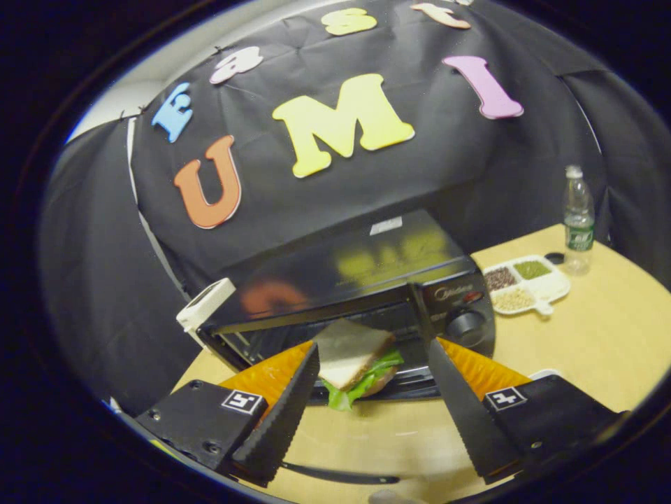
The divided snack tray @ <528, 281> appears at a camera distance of 30.2 cm.
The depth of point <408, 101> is 45.8 cm.
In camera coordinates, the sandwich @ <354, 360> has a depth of 26.1 cm.
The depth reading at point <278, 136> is 57.0 cm.
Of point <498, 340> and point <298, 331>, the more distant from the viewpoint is point <298, 331>.
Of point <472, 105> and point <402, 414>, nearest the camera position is point <402, 414>.
